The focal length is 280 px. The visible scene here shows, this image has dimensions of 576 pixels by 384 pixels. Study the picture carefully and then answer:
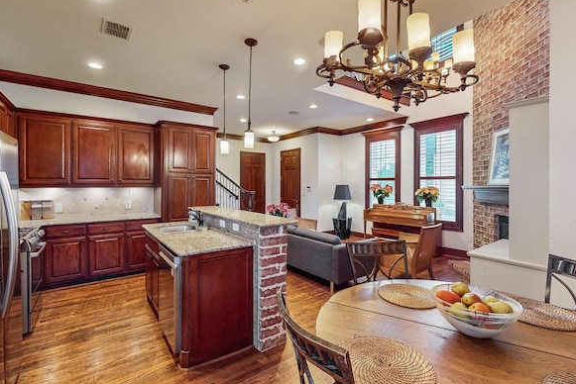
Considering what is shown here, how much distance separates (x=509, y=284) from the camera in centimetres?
258

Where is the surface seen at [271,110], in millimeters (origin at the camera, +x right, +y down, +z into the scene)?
(-330, -1656, 5618)

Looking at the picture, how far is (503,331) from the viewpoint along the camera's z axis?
41.8 inches

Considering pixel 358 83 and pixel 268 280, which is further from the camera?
pixel 358 83

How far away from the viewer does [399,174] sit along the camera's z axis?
6241 millimetres

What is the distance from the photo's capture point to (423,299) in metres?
1.53

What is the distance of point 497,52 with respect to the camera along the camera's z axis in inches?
159

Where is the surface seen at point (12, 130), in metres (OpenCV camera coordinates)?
(-3.49, -0.79, 3.68)

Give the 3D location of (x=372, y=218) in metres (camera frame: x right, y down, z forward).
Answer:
(1.87, 0.57, 6.10)

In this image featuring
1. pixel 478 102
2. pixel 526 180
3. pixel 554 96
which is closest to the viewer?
pixel 554 96

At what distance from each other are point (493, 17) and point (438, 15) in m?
2.81

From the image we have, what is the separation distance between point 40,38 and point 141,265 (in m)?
3.07

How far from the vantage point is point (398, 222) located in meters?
5.53

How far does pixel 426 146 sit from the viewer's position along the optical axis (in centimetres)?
572

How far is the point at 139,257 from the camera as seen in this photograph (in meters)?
4.35

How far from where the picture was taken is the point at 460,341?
112cm

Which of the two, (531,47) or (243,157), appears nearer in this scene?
(531,47)

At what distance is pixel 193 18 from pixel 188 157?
8.35ft

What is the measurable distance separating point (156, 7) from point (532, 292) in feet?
13.4

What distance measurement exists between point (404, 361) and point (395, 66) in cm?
204

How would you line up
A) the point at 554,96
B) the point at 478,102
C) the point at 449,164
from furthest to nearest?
the point at 449,164 → the point at 478,102 → the point at 554,96

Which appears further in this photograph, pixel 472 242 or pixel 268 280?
pixel 472 242

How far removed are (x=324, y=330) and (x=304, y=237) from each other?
9.24ft
